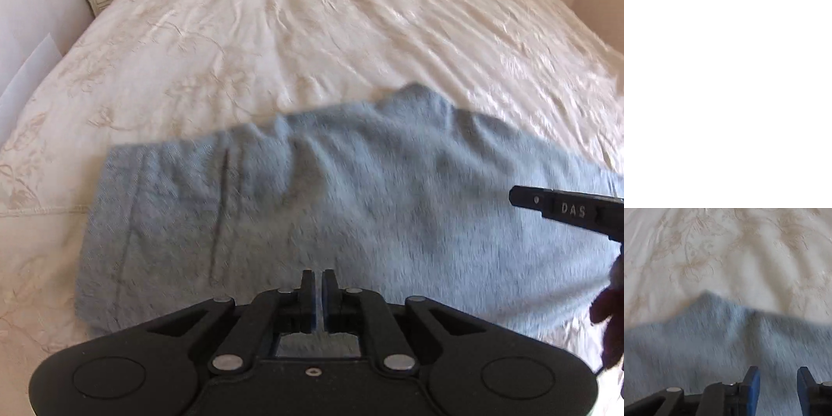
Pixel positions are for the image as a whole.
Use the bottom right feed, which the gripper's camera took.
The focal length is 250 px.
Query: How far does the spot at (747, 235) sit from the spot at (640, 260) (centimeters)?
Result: 16.5
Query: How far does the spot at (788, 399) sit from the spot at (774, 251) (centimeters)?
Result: 17.4
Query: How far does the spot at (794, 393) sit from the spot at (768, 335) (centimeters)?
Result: 5.3
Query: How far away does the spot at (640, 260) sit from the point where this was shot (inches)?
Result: 14.2
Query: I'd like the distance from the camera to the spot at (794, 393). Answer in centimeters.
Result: 16.9
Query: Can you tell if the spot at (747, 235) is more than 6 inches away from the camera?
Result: yes
